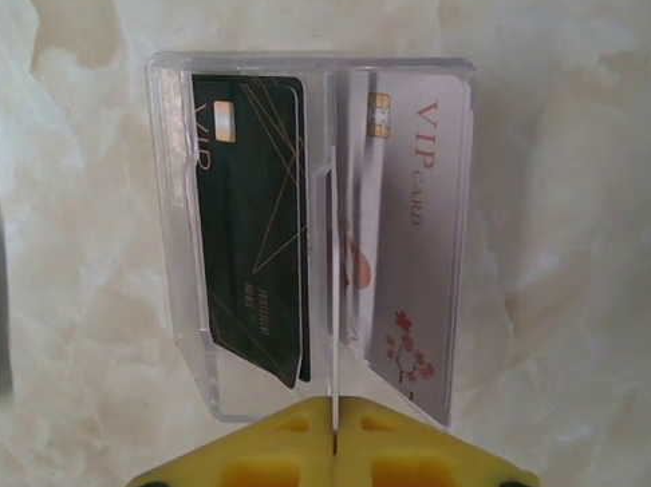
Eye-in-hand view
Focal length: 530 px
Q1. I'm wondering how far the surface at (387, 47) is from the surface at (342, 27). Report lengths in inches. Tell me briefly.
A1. Straight line: 0.6 inches.

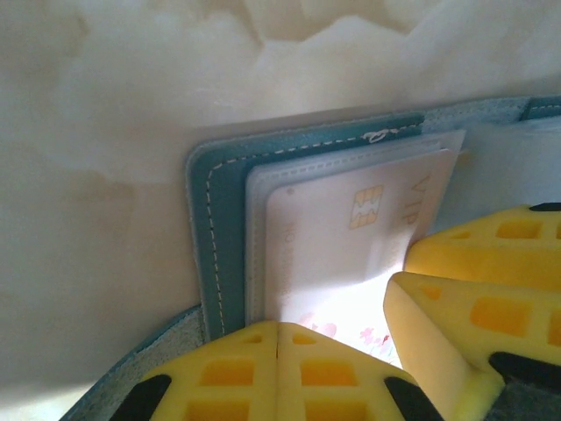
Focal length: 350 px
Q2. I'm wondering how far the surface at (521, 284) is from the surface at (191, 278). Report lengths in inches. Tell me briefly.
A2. Straight line: 3.3 inches.

